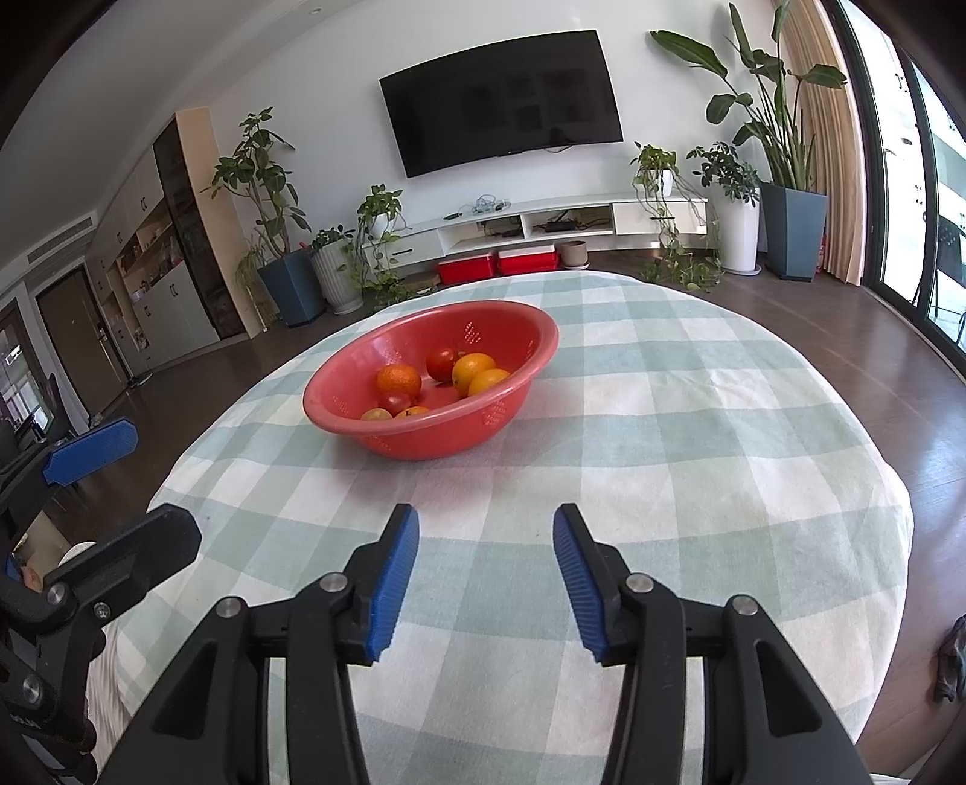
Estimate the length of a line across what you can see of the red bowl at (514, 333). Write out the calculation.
True size ≈ 16.4 cm
Edge pixels: (320, 427), (558, 334)
Size in pixels = √((558 - 320)² + (427 - 334)²) = 256 px
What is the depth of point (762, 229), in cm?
153.0
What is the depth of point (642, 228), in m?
1.622
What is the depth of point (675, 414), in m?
0.236
